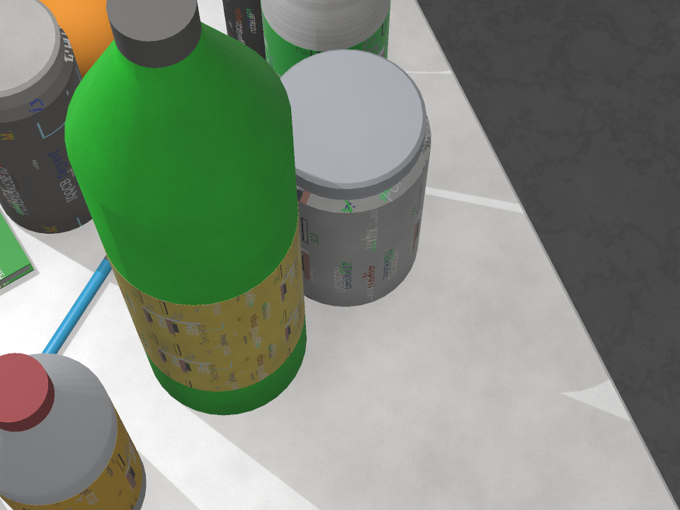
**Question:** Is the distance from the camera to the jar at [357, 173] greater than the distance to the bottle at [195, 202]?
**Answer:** yes

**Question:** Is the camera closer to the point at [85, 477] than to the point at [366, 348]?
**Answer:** yes

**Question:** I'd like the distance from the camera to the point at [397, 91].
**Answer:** 61.1cm

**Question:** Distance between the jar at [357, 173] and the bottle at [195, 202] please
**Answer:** 13.3cm

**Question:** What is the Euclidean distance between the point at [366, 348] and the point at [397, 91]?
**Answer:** 16.2cm

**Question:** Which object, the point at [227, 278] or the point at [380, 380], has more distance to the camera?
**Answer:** the point at [380, 380]

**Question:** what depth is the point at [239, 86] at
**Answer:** 46.8cm

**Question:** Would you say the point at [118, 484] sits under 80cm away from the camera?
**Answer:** yes

